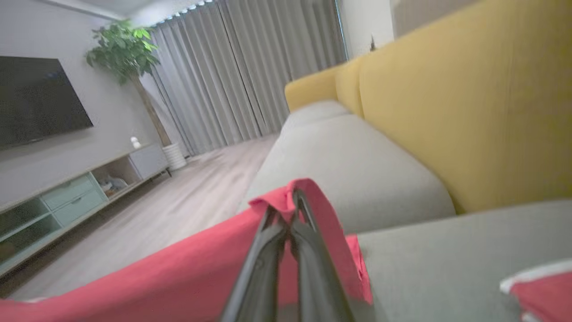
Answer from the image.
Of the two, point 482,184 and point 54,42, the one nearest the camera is point 482,184.
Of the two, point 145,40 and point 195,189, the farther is point 145,40.
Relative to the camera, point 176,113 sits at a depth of 365 centimeters.
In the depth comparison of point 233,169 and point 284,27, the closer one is point 233,169.
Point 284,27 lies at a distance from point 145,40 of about 186 centimeters.
